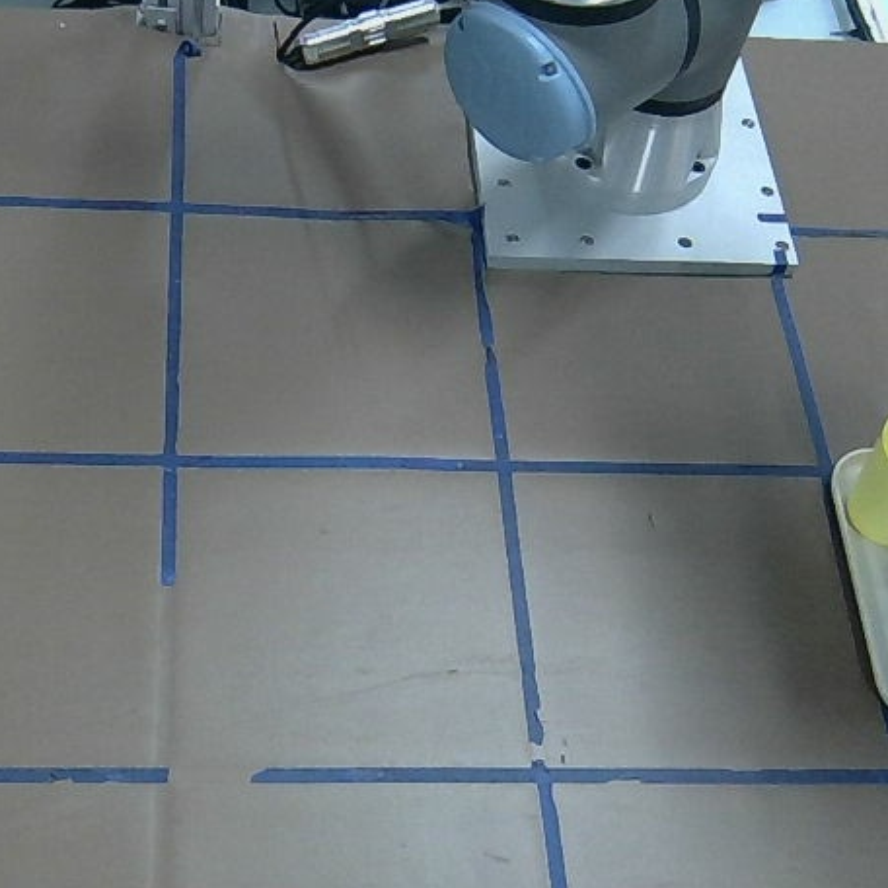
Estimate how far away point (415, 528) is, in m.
0.950
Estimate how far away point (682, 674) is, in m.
0.904
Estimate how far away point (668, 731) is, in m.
0.886
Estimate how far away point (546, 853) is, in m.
0.834
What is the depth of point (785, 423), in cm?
101.7
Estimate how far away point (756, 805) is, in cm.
86.4
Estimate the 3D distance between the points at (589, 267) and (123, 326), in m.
0.373
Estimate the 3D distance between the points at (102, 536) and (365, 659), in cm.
20.2
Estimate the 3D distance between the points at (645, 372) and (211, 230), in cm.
35.8
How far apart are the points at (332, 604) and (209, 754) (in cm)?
13.5
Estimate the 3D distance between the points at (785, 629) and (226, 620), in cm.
38.2
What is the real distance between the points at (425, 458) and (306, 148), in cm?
31.6
